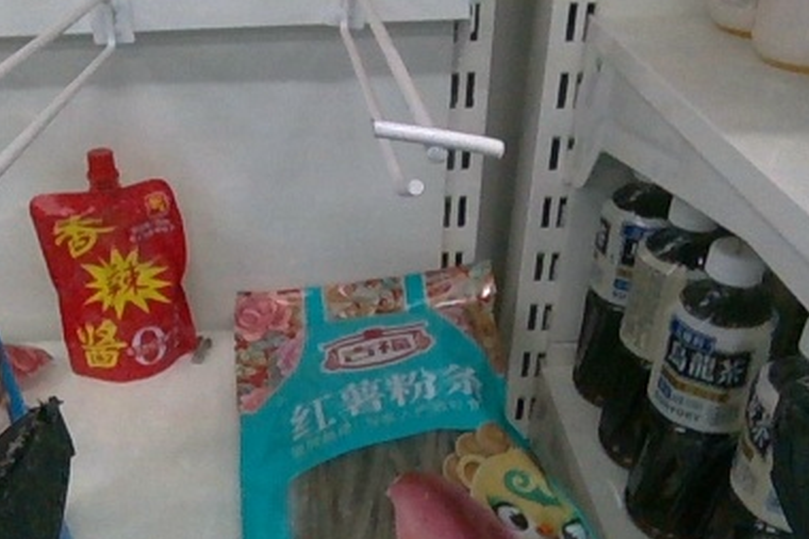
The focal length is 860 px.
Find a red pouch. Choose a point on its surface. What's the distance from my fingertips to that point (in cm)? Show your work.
Where the fingertips would meet: pixel (413, 445), depth ≈ 10.0 cm
Red pouch: pixel (113, 239), depth ≈ 59.0 cm
Forward = object depth − fingertip depth = 59.0 − 10.0 = 49.0 cm
Right of the fingertips ≈ -16.3 cm
Down from the fingertips ≈ -3.1 cm
Total distance = √(forward² + right² + down²) = √(49.0² + (-16.3)² + (-3.1)²) = 51.7 cm
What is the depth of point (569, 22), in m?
0.594
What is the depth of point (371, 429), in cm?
52.0
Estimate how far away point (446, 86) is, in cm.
61.4
